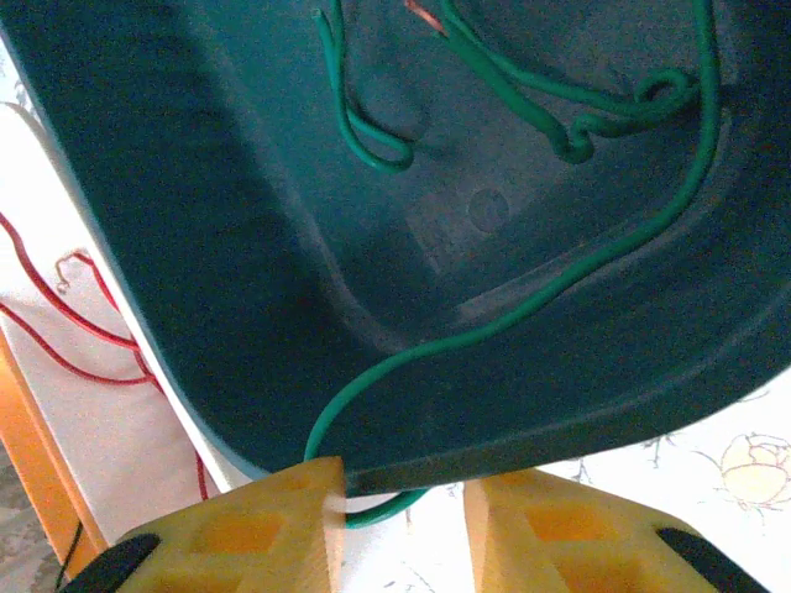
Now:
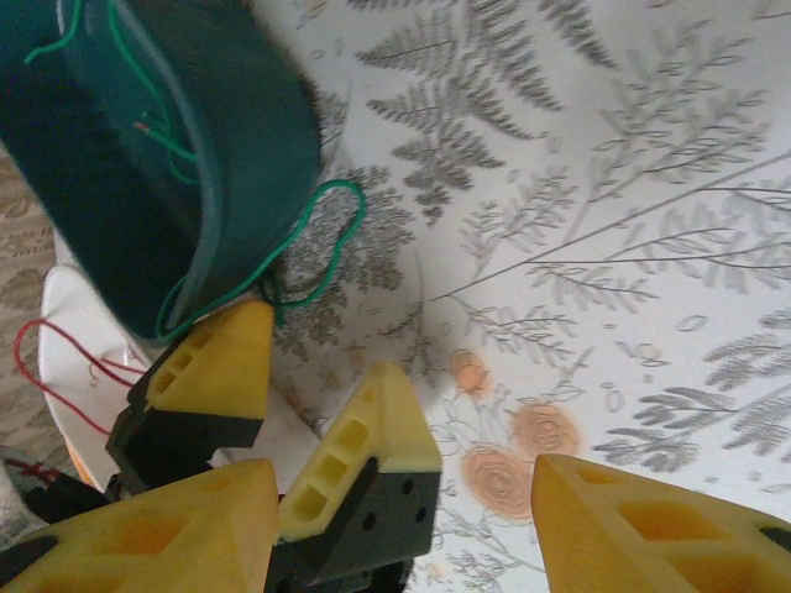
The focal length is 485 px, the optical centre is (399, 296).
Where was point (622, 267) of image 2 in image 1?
out of view
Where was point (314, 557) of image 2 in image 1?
out of view
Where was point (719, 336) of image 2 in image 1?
out of view
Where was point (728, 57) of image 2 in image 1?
out of view
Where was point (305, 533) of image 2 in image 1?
out of view
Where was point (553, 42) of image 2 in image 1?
out of view
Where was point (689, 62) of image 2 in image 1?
out of view
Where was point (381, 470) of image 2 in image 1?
out of view
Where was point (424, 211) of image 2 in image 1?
out of view
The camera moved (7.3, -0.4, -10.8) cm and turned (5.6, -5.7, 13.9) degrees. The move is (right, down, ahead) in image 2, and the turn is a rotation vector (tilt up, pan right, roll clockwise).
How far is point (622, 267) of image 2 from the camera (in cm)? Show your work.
Same point in image 1: out of view, so can't triangulate
Depth by eye ≈ 15.0 cm
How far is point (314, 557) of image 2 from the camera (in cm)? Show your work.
Same point in image 1: out of view, so can't triangulate
Depth by eye ≈ 13.4 cm
